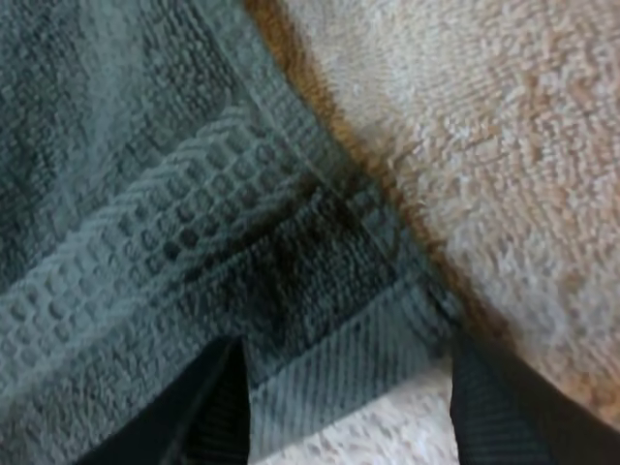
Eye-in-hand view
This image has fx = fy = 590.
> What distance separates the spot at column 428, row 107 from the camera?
127 millimetres
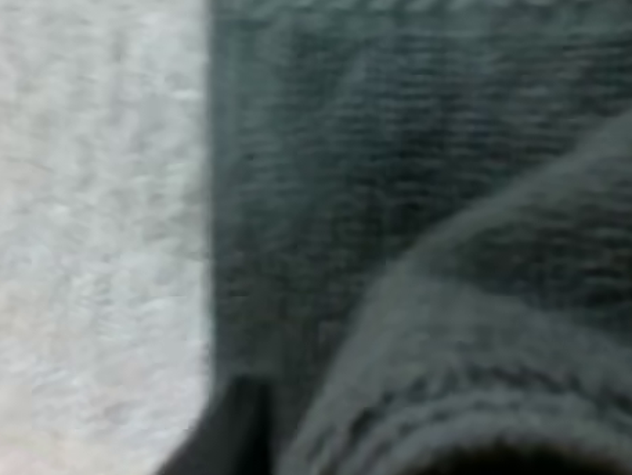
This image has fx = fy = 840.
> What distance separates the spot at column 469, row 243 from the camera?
124 millimetres
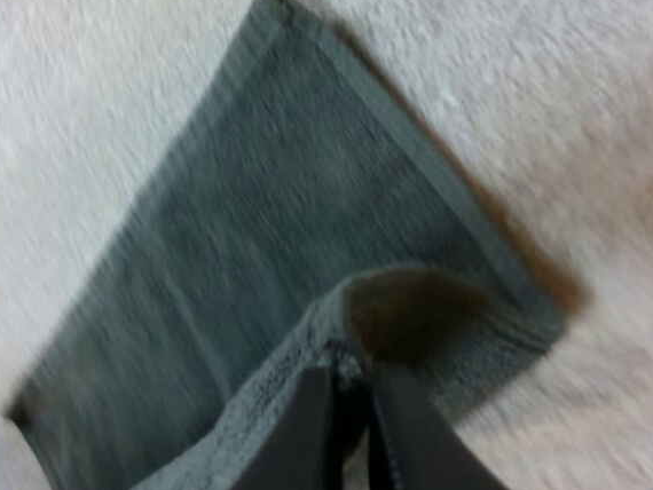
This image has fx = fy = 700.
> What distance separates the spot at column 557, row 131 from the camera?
212 millimetres
